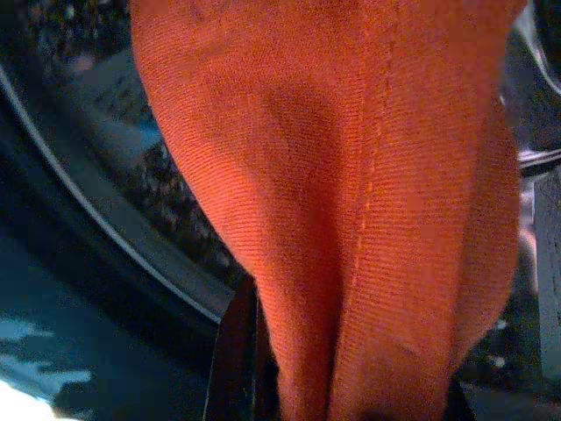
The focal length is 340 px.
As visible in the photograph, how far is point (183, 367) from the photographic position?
0.183 m

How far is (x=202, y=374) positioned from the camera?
188mm

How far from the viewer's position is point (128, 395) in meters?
0.168

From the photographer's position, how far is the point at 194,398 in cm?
18.4

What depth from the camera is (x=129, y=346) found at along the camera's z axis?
168mm

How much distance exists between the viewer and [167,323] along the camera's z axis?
7.31 inches
